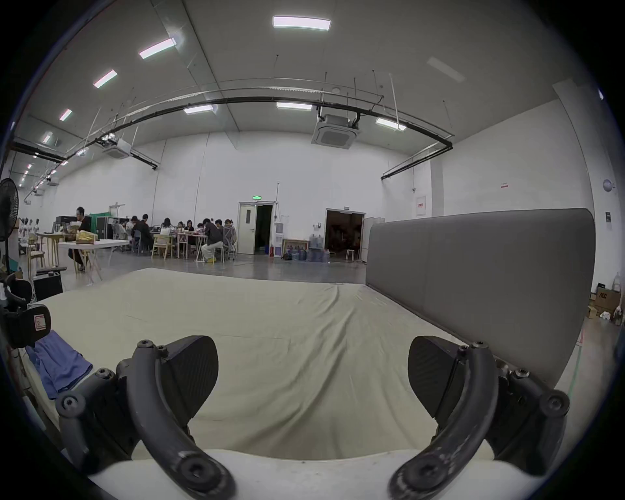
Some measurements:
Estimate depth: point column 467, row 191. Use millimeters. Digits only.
5167

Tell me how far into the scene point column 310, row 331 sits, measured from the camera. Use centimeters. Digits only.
67.2

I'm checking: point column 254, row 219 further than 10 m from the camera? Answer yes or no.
no

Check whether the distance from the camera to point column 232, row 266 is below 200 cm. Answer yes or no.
no

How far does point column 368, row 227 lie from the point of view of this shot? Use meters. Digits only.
6.923

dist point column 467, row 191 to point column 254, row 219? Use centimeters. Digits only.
850.3

